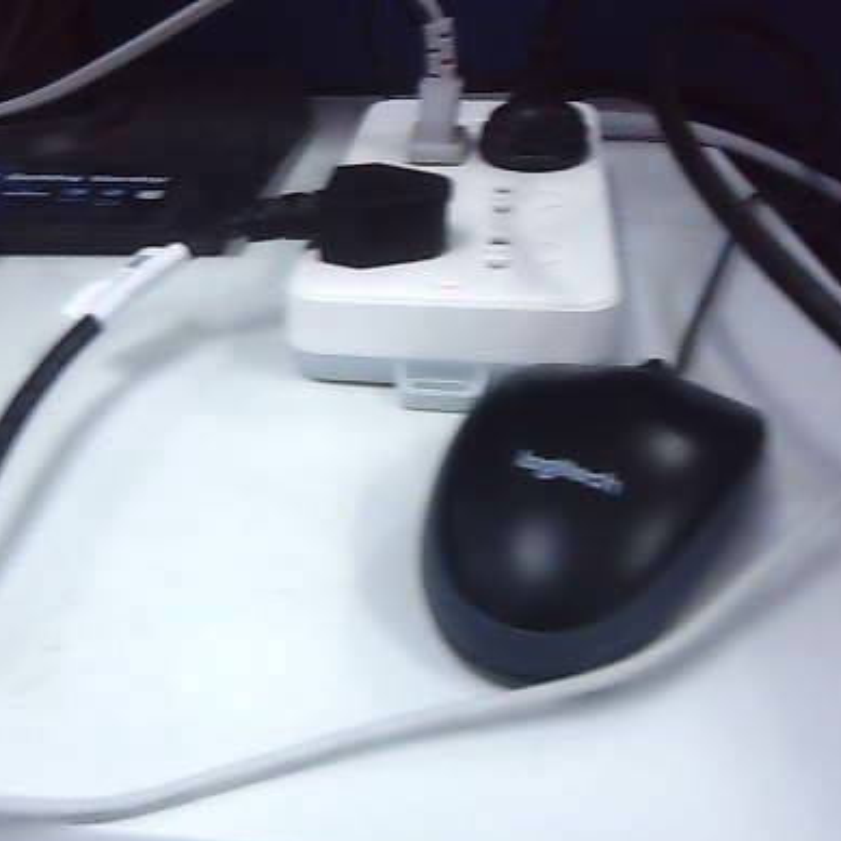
To fit around the mouse at (589, 498), the fingers should spread 0.06 meters.
From the viewpoint of this photo, the mouse at (589, 498) is 0.20 meters away.
